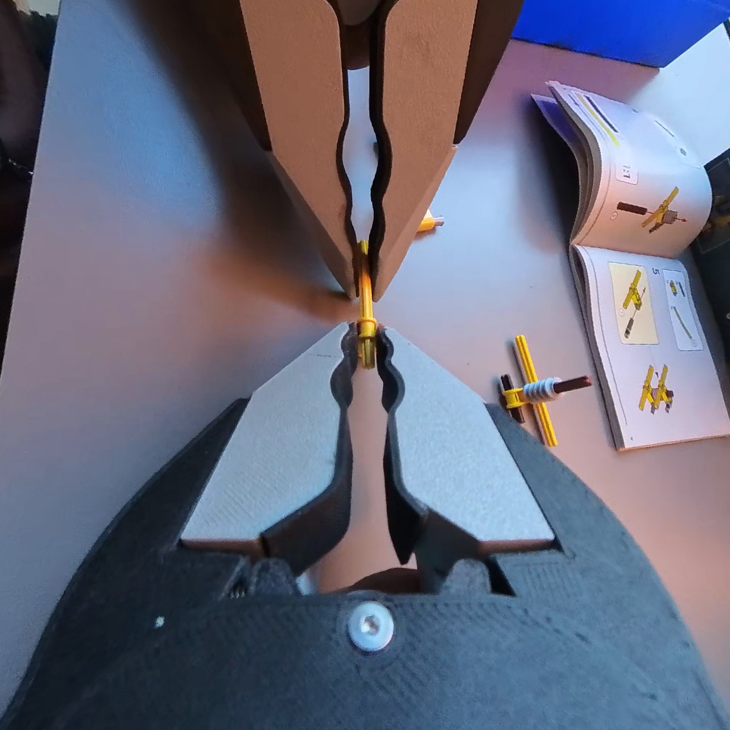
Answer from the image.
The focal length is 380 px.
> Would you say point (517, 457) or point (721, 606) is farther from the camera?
Point (721, 606).
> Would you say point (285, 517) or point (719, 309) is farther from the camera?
Point (719, 309).
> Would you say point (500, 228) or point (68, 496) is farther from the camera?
Point (500, 228).
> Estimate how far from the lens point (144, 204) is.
Around 146 millimeters.
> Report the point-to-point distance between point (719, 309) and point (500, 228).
Around 184 millimeters.
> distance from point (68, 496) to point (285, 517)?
Around 90 millimeters.
